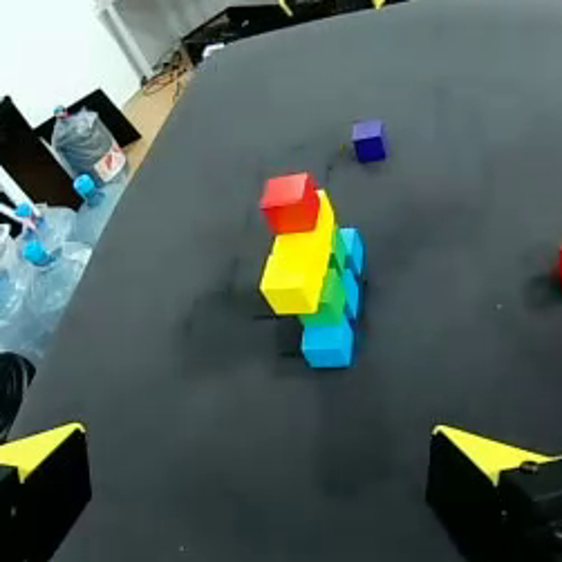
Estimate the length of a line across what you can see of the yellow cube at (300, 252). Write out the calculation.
True size: about 3.8 cm
Endpoints: (273, 245), (327, 259)
Size in the image = sqrt((327 - 273)^2 + (259 - 245)^2) = 56 px
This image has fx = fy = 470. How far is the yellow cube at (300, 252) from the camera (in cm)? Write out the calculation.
Distance from the camera = focal length * true size / size in the image = 470 * 3.8 / 56 = 31.9 cm
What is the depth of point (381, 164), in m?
0.474
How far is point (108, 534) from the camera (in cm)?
32.1
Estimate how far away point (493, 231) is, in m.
0.367
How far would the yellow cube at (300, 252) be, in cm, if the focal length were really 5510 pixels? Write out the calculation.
Distance from the camera = focal length * true size / size in the image = 5510 * 3.8 / 56 = 373.9 cm
